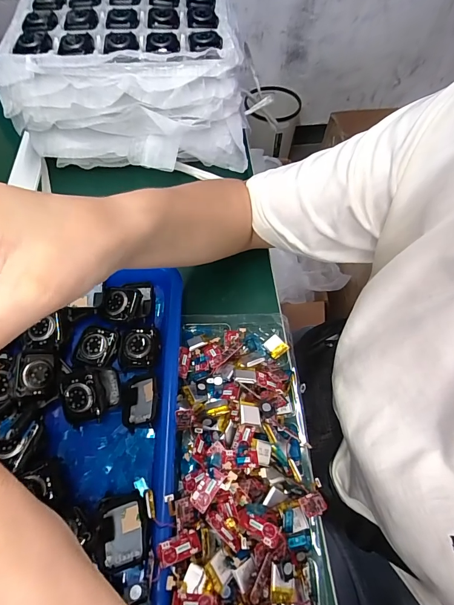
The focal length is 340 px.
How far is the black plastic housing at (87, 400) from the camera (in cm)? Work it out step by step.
Edges: (60, 395), (120, 395)
Real size ≈ 5.1 cm
Size in pixels = 120 − 60 = 60 px
Distance = focal length × real size ÷ size in pixels = 340 × 5.1 ÷ 60 = 28.9 cm
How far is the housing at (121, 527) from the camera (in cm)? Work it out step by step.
Edges: (120, 495), (120, 571)
Real size ≈ 5.4 cm
Size in pixels = 571 − 495 = 76 px
Distance = focal length × real size ÷ size in pixels = 340 × 5.4 ÷ 76 = 24.2 cm
